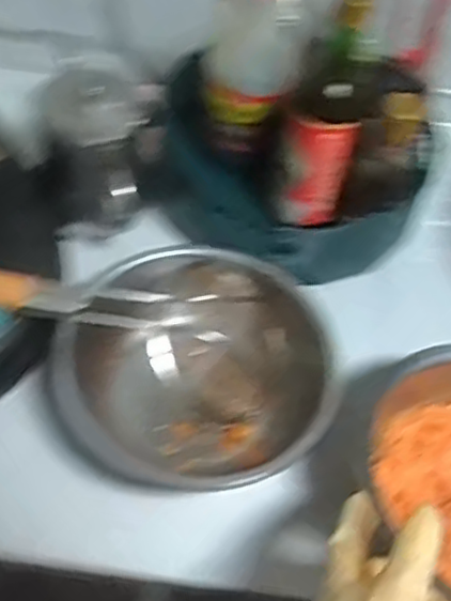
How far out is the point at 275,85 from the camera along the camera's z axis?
71.2 centimetres

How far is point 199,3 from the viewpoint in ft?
2.568

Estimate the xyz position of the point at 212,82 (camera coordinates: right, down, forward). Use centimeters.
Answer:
(-1.4, -21.5, 72.4)

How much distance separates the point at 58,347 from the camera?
0.621 metres

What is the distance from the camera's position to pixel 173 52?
833mm

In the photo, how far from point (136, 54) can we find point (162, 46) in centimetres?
3.4

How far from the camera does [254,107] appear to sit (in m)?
0.721

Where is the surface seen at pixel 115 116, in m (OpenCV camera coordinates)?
(-0.102, -0.172, 0.680)

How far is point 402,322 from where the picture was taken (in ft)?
2.441

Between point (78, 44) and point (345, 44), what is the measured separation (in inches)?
14.16

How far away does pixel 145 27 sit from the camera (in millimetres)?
817

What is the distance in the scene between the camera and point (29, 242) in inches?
25.60

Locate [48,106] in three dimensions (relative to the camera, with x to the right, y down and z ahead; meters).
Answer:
(-0.162, -0.178, 0.669)

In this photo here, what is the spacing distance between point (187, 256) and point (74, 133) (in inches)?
6.43

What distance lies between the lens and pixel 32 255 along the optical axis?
25.66 inches

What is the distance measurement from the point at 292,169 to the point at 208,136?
12.5 cm

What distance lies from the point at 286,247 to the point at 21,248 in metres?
0.236
